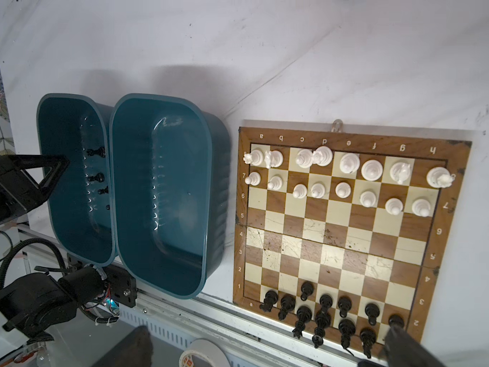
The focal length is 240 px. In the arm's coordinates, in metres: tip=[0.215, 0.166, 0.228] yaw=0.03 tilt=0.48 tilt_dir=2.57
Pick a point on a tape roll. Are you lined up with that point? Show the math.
Tape roll: pixel (205, 363)
Spot straight below the gripper: (333, 215)
Error right in the image ≈ -0.215 m
Error up in the image ≈ -0.285 m
Image right, in the arm's axes = (cos(yaw), sin(yaw)) = (cos(0.03), sin(0.03)) = (1.000, 0.030)
Image up, in the arm's axes = (-sin(yaw), cos(yaw)) = (-0.030, 1.000)
Move = error right × image right + error up × image up = -0.215 × (1.000, 0.030) + (-0.285) × (-0.030, 1.000) = (-0.206, -0.291) m
Target = tip + move = (0.215, 0.166) + (-0.206, -0.291) = (0.009, -0.125) m
Distance to move = √((-0.206)² + (-0.291)²) = 0.357 m
Lined up (within 0.02 m)? 0.357 ≥ 0.02, so no
